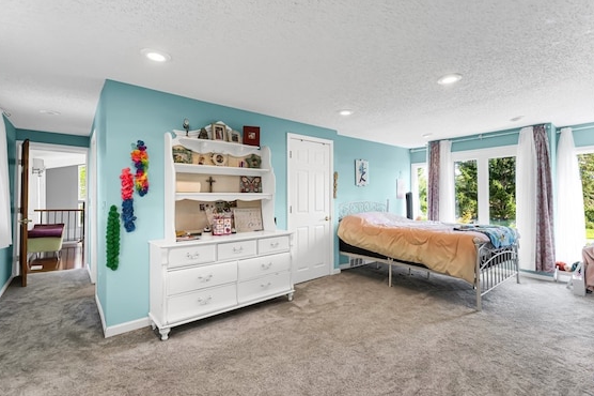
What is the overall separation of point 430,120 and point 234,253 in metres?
3.26

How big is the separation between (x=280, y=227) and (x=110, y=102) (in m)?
2.33

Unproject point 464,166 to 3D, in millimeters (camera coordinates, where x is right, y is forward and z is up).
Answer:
(3176, 5401, 590)

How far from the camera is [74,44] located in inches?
84.7

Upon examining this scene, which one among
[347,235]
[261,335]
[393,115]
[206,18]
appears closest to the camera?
[206,18]

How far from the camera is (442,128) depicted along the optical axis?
15.3 feet

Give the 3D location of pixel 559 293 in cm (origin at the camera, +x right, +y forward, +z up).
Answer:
(338, 357, -123)

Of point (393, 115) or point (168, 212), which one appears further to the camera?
point (393, 115)

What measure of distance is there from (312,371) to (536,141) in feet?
15.4

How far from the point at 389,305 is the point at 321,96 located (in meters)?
2.48

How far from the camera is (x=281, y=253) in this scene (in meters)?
3.45

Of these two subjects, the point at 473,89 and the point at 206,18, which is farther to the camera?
the point at 473,89

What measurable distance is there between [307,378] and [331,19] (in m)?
2.35

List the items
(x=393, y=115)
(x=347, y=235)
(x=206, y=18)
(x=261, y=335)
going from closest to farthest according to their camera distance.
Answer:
1. (x=206, y=18)
2. (x=261, y=335)
3. (x=393, y=115)
4. (x=347, y=235)

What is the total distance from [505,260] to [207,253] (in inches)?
150

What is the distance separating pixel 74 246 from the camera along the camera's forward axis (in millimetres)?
7637

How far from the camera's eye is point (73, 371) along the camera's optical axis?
7.00ft

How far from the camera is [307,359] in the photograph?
224 centimetres

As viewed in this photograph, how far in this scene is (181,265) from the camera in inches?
106

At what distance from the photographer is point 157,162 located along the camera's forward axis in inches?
119

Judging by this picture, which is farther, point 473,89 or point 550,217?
point 550,217

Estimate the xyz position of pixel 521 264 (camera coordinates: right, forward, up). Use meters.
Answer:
(3.61, 4.48, -1.07)

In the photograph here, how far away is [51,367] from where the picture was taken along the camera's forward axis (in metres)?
2.19
